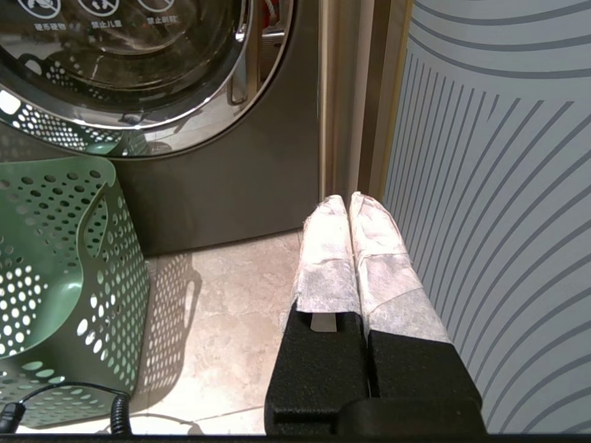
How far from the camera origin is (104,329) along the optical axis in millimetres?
598

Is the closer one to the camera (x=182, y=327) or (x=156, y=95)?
(x=156, y=95)

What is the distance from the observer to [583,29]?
153 millimetres

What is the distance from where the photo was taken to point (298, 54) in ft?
2.106

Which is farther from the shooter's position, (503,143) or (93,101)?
(93,101)

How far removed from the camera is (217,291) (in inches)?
33.85

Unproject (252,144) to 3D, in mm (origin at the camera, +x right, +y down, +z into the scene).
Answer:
(-78, -143, 744)

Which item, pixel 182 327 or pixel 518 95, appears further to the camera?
pixel 182 327

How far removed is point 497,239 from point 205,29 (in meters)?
0.535

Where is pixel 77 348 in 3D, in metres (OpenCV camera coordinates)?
(-0.286, 0.167, 0.534)

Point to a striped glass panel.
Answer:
(566, 185)

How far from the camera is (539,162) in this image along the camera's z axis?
0.187 meters

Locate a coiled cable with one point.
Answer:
[116,412]

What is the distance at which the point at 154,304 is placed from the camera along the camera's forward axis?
843mm

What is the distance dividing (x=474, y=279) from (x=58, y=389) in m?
0.559

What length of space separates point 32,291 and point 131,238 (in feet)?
0.854

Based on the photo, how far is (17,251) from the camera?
2.568 feet

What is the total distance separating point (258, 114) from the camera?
69.8cm

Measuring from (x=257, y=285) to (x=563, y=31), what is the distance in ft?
2.512
